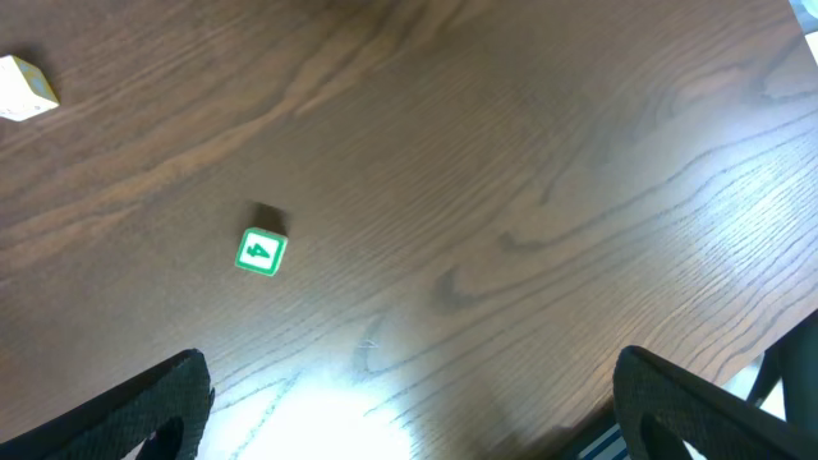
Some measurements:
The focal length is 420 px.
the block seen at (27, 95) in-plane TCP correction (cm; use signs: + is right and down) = -25.7, -3.8
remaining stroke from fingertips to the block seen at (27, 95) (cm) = 21.7
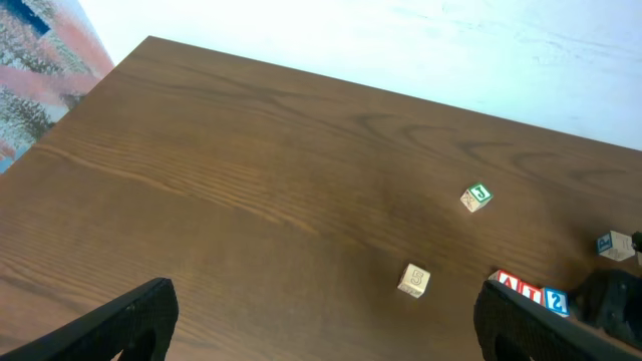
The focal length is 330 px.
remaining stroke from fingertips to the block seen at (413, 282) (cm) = 25.2
